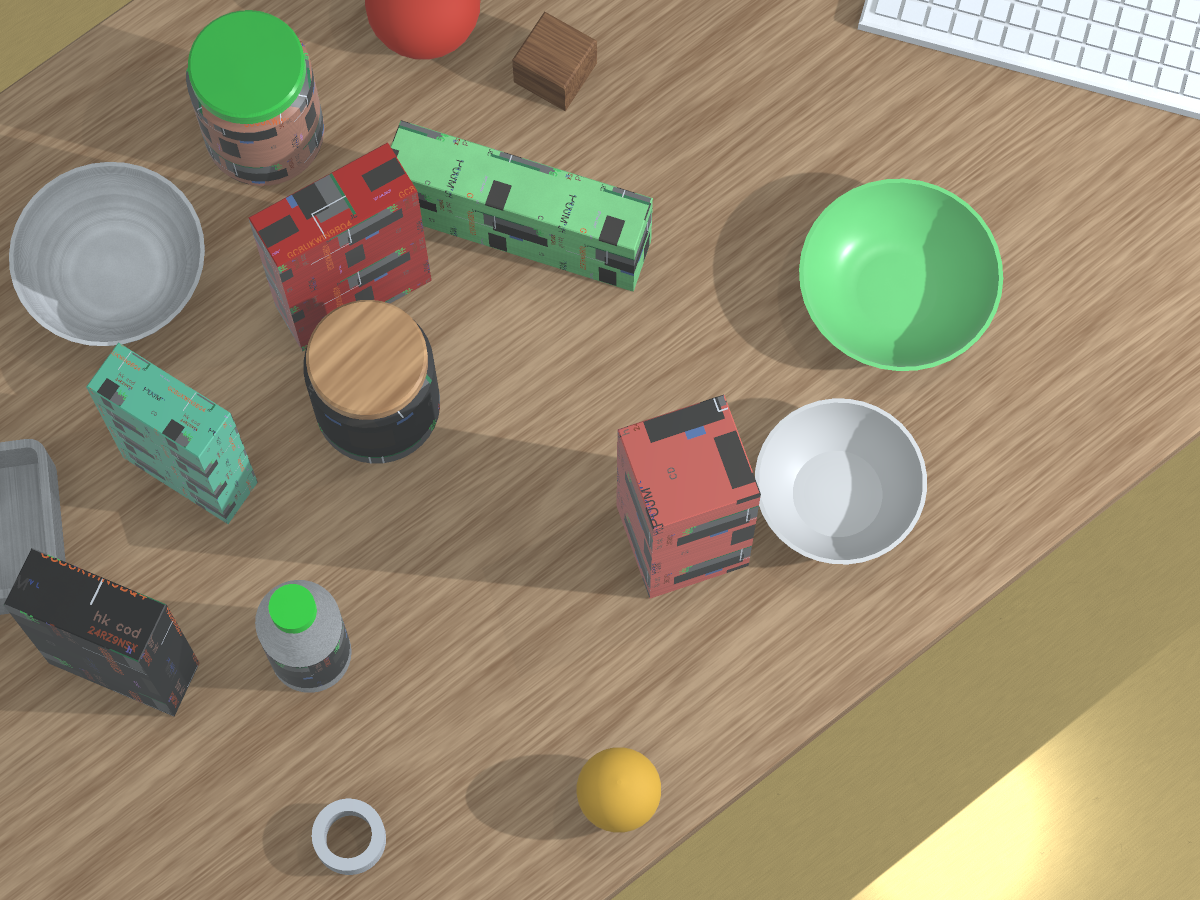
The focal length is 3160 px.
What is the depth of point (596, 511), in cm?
219.6
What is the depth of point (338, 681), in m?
2.16
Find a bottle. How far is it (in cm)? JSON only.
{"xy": [303, 636], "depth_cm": 205.4}
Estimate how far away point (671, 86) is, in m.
2.29
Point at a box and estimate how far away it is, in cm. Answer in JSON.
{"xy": [526, 206], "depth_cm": 216.7}
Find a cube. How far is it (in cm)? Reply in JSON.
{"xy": [554, 61], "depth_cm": 224.4}
